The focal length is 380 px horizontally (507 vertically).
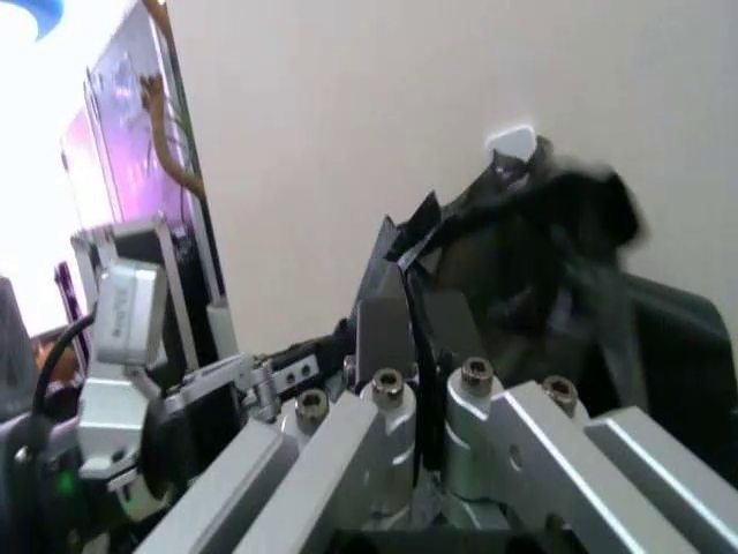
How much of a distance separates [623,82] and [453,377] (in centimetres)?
32.1

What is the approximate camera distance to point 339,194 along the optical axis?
0.526 m

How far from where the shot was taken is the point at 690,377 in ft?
0.913

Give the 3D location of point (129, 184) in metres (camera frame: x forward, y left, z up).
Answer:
(1.639, 1.027, 0.317)

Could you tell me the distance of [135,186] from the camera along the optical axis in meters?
1.606

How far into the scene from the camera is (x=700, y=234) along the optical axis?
0.952 ft

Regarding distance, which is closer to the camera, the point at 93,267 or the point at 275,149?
the point at 275,149

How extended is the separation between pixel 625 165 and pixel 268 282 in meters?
0.538

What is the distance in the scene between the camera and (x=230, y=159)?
2.212ft

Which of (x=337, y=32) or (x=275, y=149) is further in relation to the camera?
(x=275, y=149)

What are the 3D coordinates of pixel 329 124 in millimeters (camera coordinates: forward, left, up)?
(513, 47, 160)

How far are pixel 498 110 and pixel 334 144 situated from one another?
22.6 centimetres

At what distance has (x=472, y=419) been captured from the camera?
0.081 meters

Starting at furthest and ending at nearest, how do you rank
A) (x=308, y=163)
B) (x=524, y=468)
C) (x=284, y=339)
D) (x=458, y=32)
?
1. (x=284, y=339)
2. (x=308, y=163)
3. (x=458, y=32)
4. (x=524, y=468)

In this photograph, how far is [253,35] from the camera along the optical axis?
57.1 centimetres

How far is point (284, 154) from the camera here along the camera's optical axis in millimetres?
581

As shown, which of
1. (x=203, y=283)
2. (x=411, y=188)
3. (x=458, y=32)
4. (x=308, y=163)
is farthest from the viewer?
(x=203, y=283)

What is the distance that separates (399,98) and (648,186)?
25.5 cm

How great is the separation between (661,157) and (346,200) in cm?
34.5

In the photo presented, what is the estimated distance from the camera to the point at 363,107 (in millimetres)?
472

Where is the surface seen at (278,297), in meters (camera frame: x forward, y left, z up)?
(0.663, 0.150, -0.023)

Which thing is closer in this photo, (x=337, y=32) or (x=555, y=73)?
(x=555, y=73)
